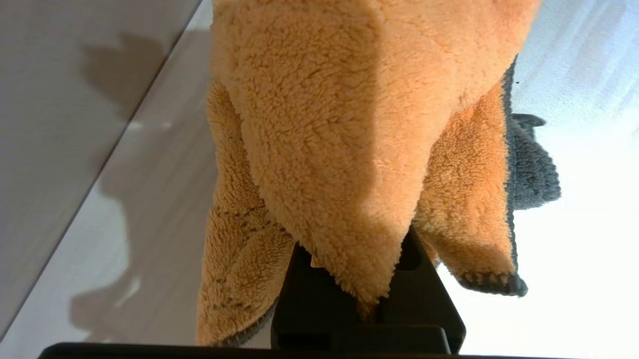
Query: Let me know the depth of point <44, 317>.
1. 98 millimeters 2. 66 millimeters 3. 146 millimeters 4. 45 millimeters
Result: 3
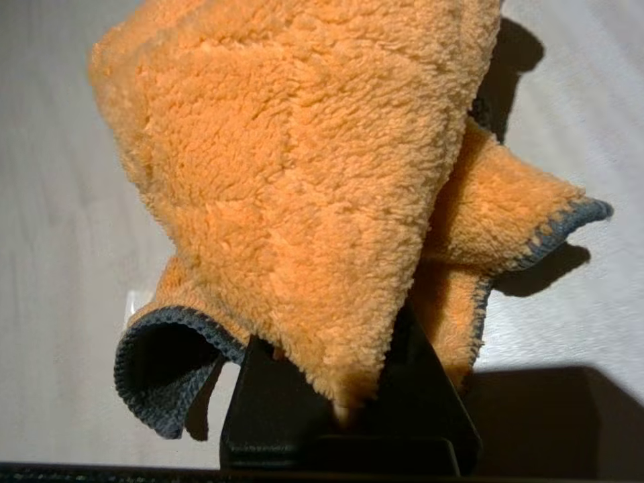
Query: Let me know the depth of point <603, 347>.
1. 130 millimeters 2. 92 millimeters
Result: 1
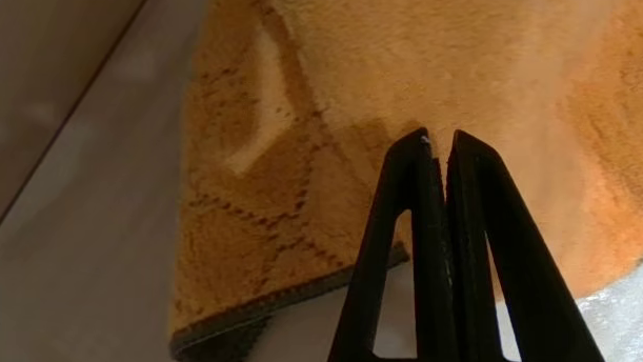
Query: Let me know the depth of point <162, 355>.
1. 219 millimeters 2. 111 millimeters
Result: 1
